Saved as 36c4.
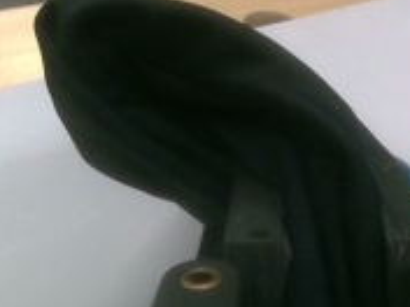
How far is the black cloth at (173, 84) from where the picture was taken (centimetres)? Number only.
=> 10.6
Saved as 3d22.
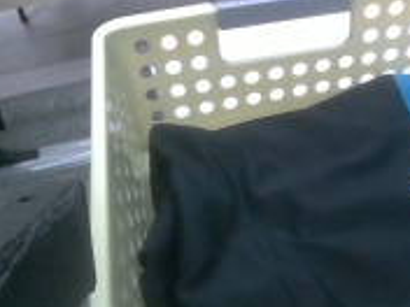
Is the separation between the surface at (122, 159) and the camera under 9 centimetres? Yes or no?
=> No.
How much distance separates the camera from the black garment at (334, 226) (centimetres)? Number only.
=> 22.7
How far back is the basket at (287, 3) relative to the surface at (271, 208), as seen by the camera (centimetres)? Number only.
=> 3.9
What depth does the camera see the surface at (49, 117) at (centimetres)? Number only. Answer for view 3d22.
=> 139.9
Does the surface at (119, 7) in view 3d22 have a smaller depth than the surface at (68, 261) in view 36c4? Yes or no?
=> No.
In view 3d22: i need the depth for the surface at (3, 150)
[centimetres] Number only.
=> 127.2
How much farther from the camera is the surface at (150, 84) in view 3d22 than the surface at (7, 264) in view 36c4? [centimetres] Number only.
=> 9.5
